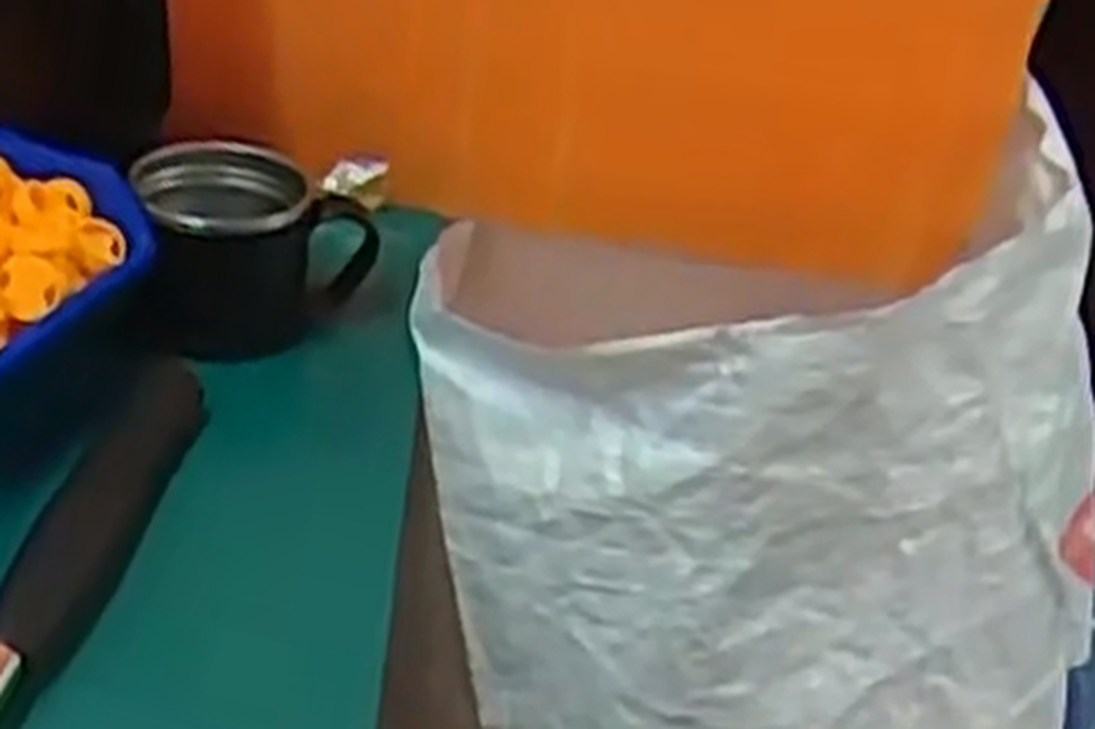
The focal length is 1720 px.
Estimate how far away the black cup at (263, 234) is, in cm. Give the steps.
Edge pixels: (157, 248), (379, 248)
Real size ~ 7.4 cm
Size in the image = 379 - 157 = 222 px
Distance = focal length * real size / size in the image = 1720 * 7.4 / 222 = 57.3 cm
